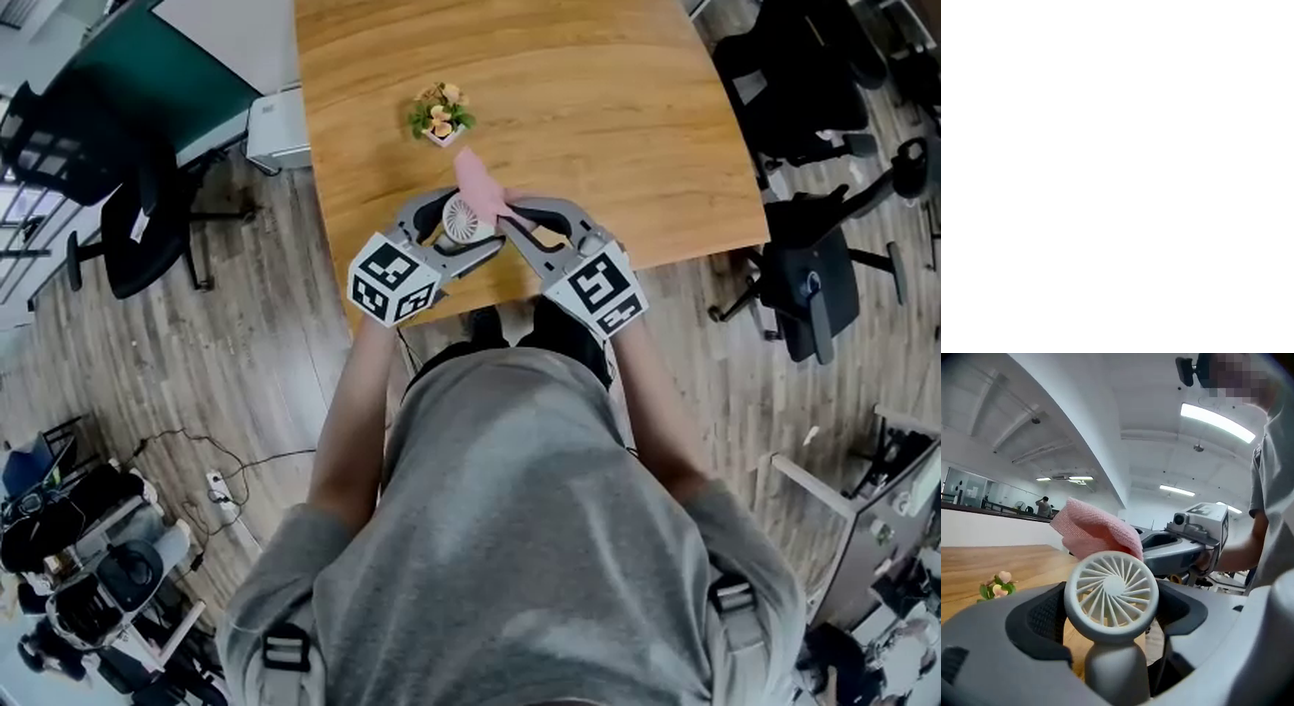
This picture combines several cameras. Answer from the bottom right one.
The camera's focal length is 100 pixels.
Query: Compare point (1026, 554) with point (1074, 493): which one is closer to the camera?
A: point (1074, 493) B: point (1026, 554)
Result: B: point (1026, 554)
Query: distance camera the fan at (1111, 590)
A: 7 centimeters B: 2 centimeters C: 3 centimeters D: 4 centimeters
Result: A: 7 centimeters
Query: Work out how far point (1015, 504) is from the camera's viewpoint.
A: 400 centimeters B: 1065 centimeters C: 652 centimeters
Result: A: 400 centimeters
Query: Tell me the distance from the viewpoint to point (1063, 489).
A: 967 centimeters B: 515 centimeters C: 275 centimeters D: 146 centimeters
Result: B: 515 centimeters
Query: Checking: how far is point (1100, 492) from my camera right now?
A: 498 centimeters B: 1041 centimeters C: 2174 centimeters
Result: A: 498 centimeters
